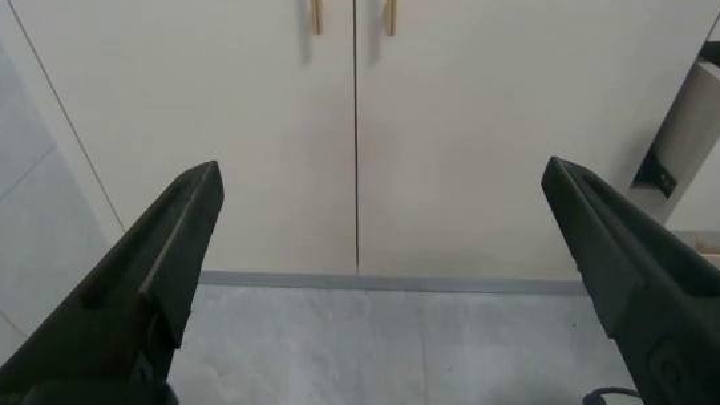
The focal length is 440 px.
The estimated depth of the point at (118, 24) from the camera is 49.9 centimetres.
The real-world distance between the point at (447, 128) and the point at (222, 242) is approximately 42.1 centimetres.
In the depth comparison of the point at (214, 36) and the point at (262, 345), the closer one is the point at (214, 36).
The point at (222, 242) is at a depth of 73.9 centimetres.
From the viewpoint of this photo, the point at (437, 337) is 81.7 centimetres away.
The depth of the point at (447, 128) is 58.9 centimetres.
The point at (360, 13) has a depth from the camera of 49.1 centimetres.
